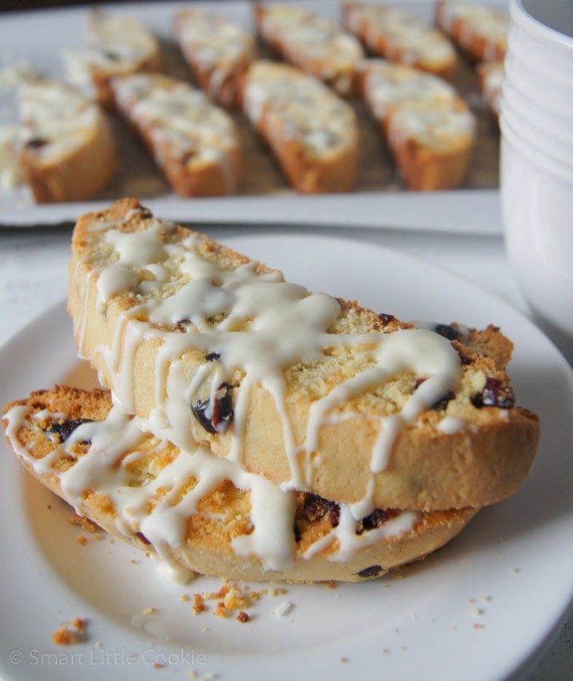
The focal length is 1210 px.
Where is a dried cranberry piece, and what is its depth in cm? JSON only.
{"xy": [215, 410], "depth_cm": 23.8}
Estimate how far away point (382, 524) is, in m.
0.235
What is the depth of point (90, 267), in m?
0.275
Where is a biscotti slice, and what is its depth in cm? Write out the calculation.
Location: (291, 374)
Edges: (72, 280), (527, 472)
Apparent span = √((527 - 72)² + (472 - 280)²) = 494 px
True span ≈ 9.9 cm
Distance from the camera = focal length · true span / apparent span = 1210 · 9.9 / 494 = 24.2 cm
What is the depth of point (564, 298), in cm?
30.4
